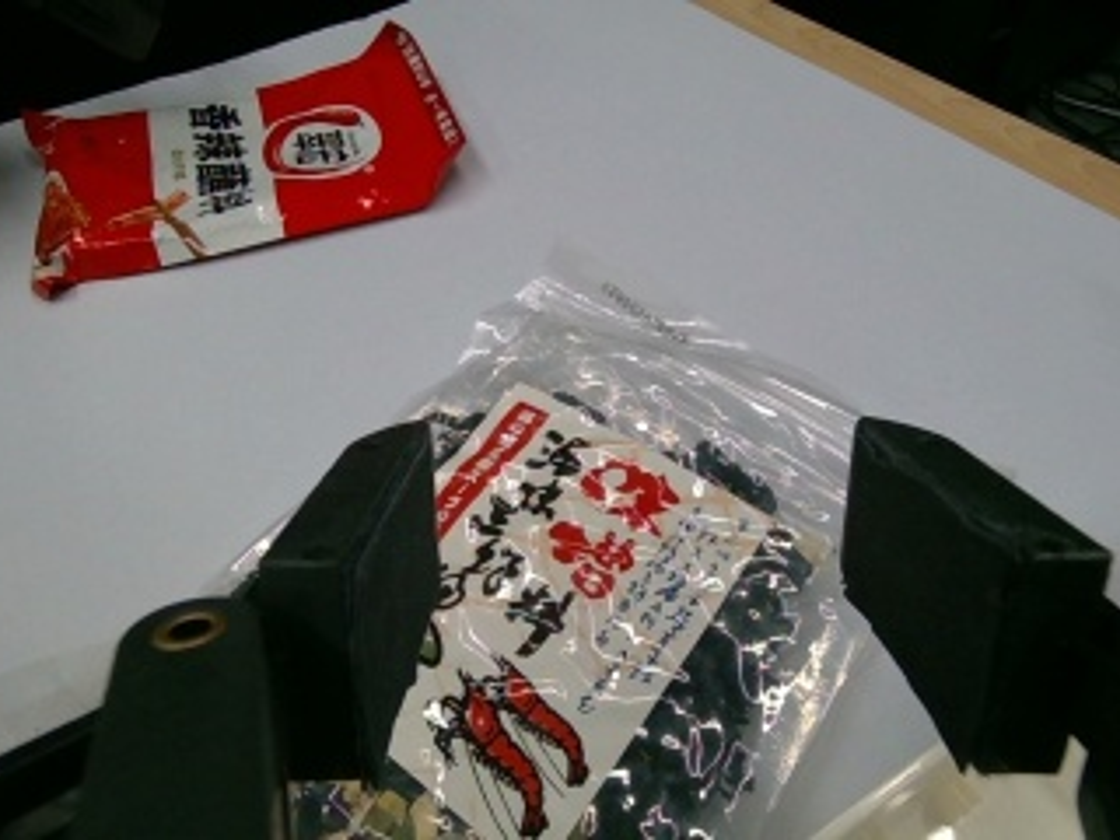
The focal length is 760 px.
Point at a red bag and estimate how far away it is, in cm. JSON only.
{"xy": [197, 183], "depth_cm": 38.9}
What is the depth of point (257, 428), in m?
0.293
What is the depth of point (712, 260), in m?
0.345
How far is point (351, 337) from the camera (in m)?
0.323
